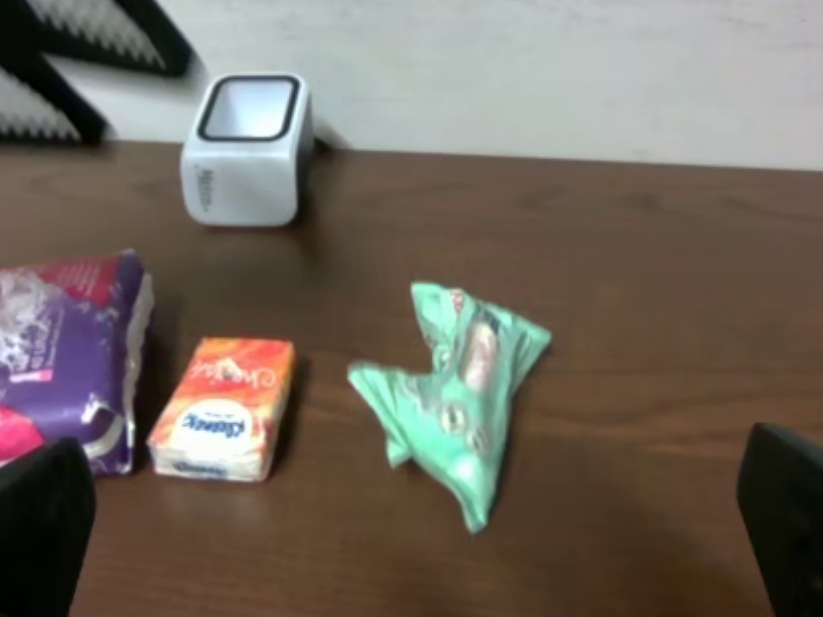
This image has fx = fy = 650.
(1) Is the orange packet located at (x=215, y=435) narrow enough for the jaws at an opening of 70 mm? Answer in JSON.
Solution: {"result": true}
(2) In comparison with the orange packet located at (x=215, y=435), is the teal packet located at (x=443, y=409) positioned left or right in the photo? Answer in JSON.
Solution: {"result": "right"}
